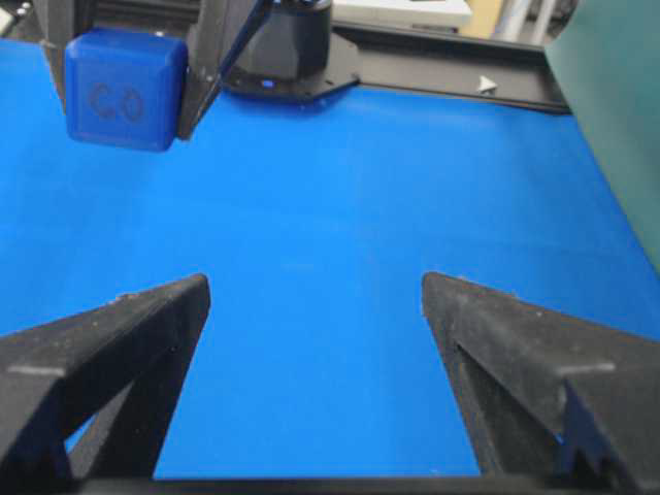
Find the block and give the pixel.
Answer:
(124, 89)

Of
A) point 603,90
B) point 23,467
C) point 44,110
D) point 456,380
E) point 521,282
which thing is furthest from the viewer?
point 603,90

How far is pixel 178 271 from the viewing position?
0.52 m

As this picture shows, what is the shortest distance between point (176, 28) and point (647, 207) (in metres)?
0.57

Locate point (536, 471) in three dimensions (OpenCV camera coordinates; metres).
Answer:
(0.036, 0.037, 0.114)

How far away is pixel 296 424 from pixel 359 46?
0.55 m

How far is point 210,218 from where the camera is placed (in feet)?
1.88

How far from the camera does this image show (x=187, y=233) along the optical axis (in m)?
0.55

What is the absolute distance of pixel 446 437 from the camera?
17.60 inches

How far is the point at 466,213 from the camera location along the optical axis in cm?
62.6

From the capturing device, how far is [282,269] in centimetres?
54.1

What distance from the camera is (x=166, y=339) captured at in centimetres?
12.7

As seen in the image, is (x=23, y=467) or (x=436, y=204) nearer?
(x=23, y=467)

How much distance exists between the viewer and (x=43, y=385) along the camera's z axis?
3.32 inches

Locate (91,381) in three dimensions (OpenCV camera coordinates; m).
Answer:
(-0.033, 0.017, 0.093)

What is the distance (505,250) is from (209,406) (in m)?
0.30

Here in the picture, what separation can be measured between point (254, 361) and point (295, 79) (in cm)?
36.9

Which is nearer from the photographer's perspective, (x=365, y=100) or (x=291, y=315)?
(x=291, y=315)
